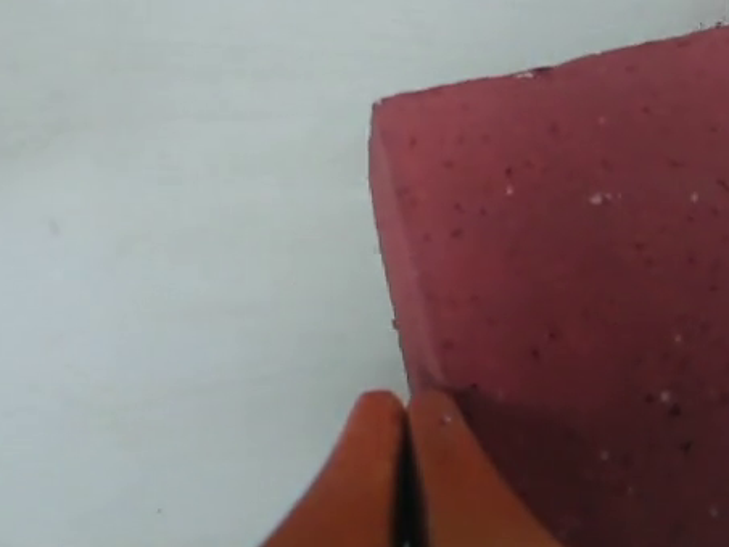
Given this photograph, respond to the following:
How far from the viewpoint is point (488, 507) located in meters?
0.084

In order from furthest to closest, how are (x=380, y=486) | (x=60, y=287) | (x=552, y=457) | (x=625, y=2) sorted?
(x=625, y=2)
(x=60, y=287)
(x=552, y=457)
(x=380, y=486)

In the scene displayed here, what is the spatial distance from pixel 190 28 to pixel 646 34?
154 mm

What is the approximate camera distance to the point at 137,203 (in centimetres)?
22.5

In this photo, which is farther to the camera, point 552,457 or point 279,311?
point 279,311

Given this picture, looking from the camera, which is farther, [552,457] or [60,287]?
[60,287]

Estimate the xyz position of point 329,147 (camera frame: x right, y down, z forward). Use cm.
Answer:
(-1.1, -3.8, 24.0)

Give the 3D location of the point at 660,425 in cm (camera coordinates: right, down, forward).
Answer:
(4.3, 2.2, 11.6)

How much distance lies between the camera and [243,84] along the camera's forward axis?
23.3cm

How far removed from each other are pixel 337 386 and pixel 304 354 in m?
0.014

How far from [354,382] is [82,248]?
87 millimetres

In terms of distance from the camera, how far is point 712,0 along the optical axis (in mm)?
278

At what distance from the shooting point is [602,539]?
0.113 meters

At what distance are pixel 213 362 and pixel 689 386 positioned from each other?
146 mm

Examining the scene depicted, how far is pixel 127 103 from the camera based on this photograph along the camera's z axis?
225mm

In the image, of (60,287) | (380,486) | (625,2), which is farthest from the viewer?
(625,2)

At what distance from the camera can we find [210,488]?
23.0 cm

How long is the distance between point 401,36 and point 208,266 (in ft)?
0.306

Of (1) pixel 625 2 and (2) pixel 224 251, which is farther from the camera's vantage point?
(1) pixel 625 2

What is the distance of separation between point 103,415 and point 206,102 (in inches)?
3.64

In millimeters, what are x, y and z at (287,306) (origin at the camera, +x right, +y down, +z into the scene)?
(-23, 10, 236)

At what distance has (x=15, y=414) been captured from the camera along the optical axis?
0.217 metres

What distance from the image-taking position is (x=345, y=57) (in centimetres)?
24.2
